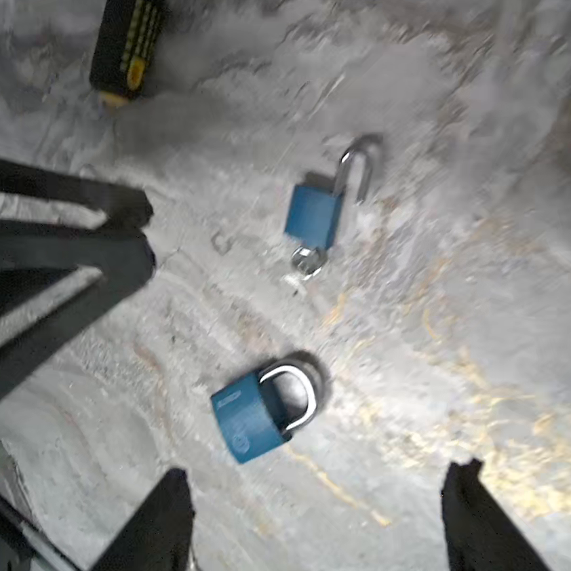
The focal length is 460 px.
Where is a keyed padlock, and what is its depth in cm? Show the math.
Location: (314, 204)
Edge pixels: (299, 242), (365, 136)
Size in pixels = √((365 - 299)² + (242 - 136)²) = 125 px
Actual size ≈ 5.6 cm
Depth = focal length · actual size / size in pixels = 460 · 5.6 / 125 = 20.6 cm
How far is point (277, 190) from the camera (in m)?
0.235
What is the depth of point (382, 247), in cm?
21.0
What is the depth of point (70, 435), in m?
0.324
